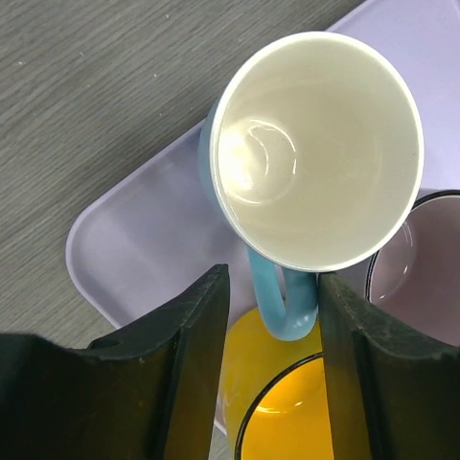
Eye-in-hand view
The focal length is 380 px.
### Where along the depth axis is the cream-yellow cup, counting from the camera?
Depth: 16.0 centimetres.

